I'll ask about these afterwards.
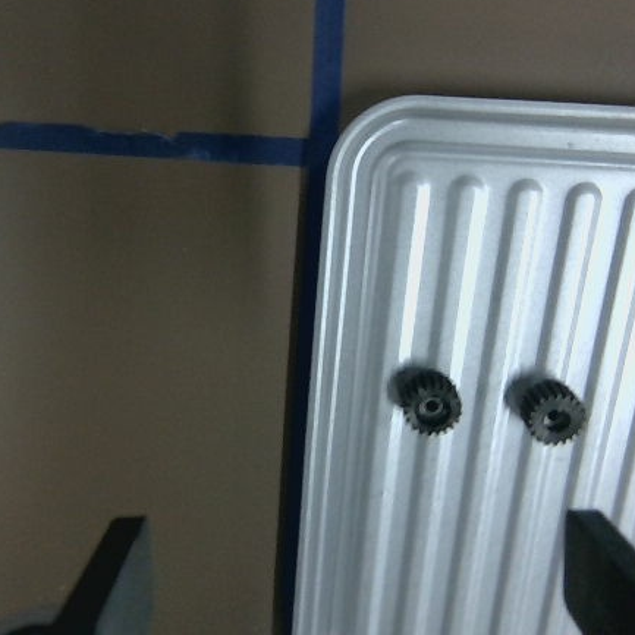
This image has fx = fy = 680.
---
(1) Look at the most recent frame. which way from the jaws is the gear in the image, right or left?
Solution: right
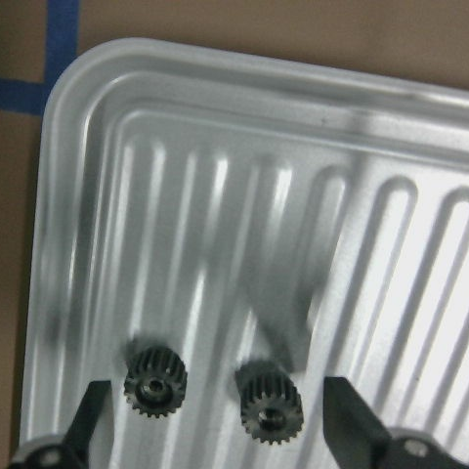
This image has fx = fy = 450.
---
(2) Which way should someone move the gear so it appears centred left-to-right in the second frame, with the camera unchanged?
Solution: right
